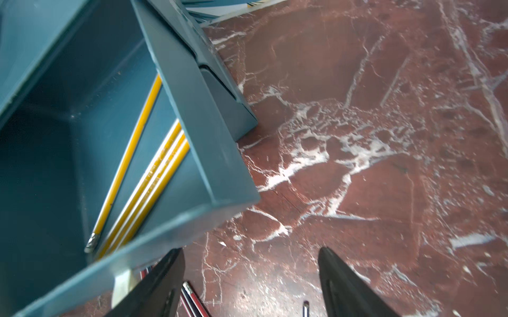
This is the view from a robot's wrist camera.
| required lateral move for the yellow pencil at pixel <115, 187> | left |
